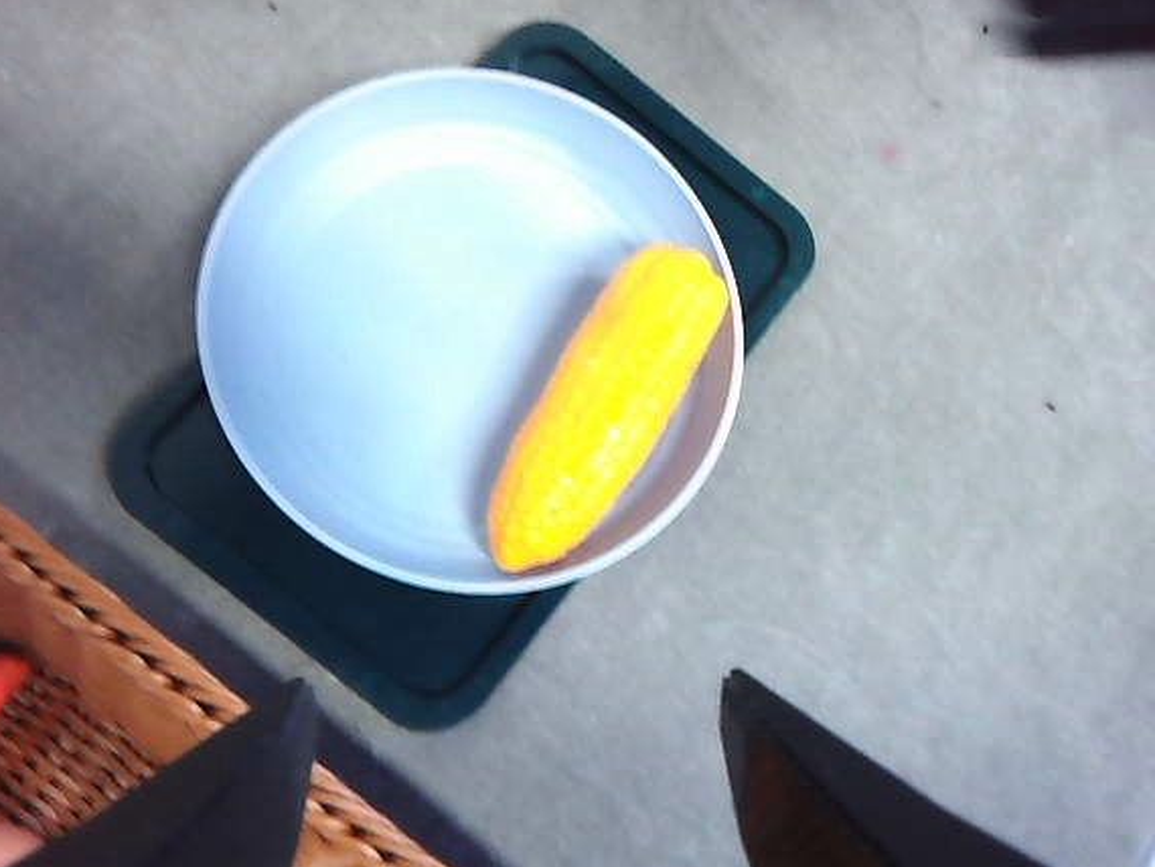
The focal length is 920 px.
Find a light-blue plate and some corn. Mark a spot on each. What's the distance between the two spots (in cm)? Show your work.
Light-blue plate: at (410, 254), depth ≈ 37.3 cm
Corn: at (625, 367), depth ≈ 33.3 cm
Offset across the image ≈ 9.7 cm
Depth offset = 37.3 − 33.3 = 4.0 cm
Total distance = √(offset across the image² + depth offset²) = √(9.7² + 4.0²) = 10.5 cm
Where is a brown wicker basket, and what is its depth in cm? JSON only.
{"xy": [116, 701], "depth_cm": 29.1}
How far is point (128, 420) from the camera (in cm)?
34.3
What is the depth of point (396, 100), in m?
0.367
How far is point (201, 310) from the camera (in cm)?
32.9
